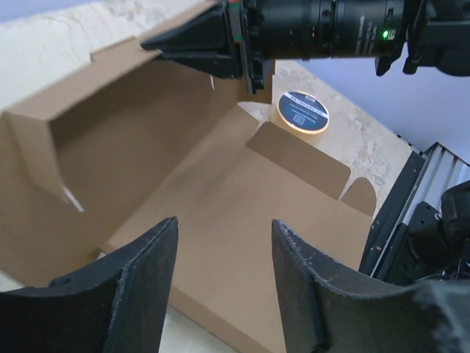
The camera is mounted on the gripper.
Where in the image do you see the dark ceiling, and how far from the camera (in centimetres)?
This image doesn't seem to have a dark ceiling in it.
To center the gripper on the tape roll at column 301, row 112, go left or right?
right
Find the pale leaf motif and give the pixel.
I can't find the pale leaf motif in this picture.
